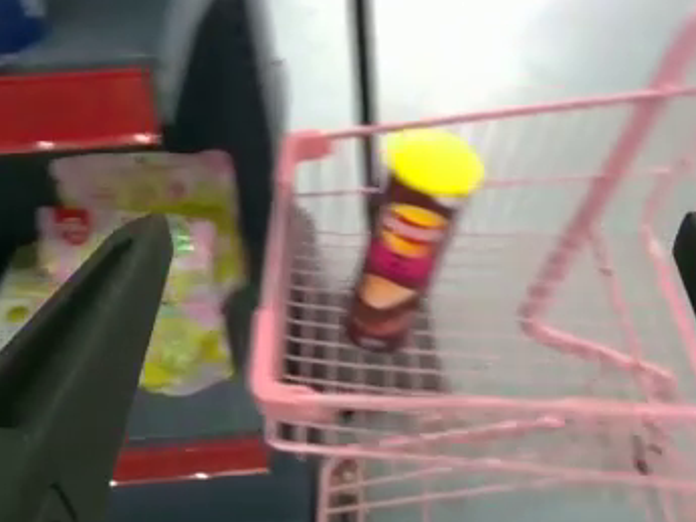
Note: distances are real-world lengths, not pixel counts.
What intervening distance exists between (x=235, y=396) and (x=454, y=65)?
1.713 metres

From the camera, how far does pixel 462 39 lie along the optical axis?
223.6cm

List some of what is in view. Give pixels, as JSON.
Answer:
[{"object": "pink cart", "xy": [594, 103]}]

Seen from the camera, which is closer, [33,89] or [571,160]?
[33,89]

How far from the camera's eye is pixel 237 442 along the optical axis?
0.672 metres

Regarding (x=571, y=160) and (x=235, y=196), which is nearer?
(x=235, y=196)

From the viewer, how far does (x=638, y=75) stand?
207.2cm

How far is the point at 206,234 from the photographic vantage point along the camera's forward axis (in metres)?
0.598

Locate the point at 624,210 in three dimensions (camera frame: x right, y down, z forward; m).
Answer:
(0.656, -0.119, 1.543)

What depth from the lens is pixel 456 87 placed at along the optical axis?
2.065 m

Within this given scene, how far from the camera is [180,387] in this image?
0.692 m

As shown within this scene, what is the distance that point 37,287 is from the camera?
0.775 meters

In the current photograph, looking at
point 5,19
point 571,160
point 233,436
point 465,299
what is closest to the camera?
point 5,19

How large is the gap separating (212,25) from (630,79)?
5.880ft

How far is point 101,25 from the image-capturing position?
0.385 metres

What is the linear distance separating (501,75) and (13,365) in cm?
217.2

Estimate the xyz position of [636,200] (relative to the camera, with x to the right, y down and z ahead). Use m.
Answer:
(0.701, -0.147, 1.579)
